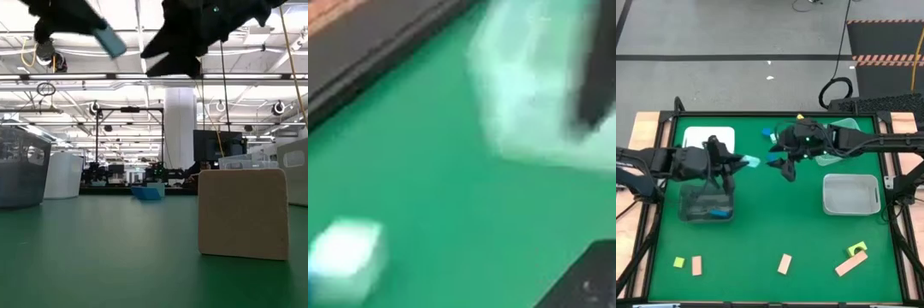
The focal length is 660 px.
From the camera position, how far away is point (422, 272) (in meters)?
0.42

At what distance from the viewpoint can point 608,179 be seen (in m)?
0.47

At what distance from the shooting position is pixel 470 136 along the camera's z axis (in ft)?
1.67

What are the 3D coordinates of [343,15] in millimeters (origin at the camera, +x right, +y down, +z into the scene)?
(-349, -428, 2150)

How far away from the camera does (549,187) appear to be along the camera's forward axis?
1.534 feet

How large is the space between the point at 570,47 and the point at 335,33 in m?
1.59

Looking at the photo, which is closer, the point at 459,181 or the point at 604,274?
the point at 604,274

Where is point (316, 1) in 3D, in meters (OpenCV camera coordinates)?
(-0.439, -0.482, 2.218)

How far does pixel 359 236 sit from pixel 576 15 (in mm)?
310

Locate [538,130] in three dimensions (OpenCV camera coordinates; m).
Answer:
(0.055, -0.017, 0.468)

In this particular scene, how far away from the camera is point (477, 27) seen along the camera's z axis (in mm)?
608

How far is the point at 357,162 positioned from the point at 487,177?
0.307ft

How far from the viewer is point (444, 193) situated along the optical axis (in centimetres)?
47.1

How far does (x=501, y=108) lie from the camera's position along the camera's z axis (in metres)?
0.47

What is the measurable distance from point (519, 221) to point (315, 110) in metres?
0.18

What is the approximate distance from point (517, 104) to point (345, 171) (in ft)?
0.43

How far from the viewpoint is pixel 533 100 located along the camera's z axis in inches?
17.74

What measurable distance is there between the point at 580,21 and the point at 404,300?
0.32 m

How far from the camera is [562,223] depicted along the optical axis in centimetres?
44.3
